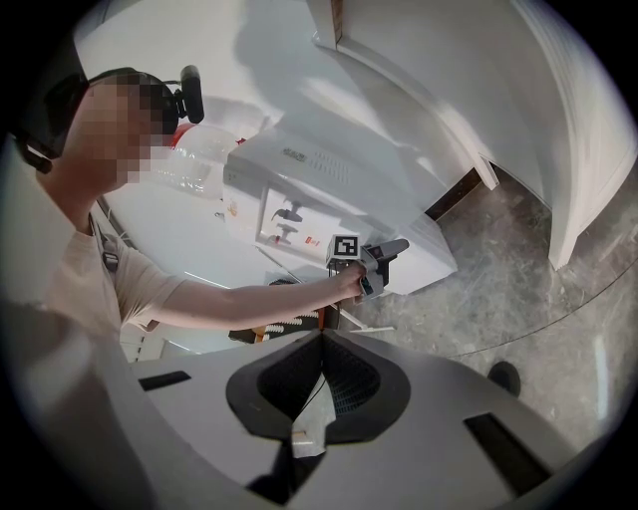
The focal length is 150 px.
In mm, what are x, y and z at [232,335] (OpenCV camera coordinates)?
(-1614, 1424, 2335)

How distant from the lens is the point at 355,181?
42.3 cm

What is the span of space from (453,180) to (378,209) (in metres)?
0.458

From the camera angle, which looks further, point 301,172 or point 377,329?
point 377,329

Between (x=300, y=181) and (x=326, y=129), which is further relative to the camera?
(x=326, y=129)

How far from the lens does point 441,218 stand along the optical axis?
0.630 metres

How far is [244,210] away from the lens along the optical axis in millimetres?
373

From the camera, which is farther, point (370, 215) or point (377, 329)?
point (377, 329)

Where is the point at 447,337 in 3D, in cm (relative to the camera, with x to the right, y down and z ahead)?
(48.4, 30.8, 43.8)

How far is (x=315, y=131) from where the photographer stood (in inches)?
17.07

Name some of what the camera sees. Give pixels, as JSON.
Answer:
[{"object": "clear plastic bottle", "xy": [198, 160]}]

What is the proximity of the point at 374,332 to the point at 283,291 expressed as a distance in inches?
30.09

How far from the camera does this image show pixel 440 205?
1.943 feet

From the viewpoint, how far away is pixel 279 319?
0.905 ft

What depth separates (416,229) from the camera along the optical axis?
0.442 metres

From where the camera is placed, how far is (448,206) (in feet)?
1.915

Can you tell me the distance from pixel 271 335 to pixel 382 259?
3.071 ft

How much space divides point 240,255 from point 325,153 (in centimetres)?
100.1
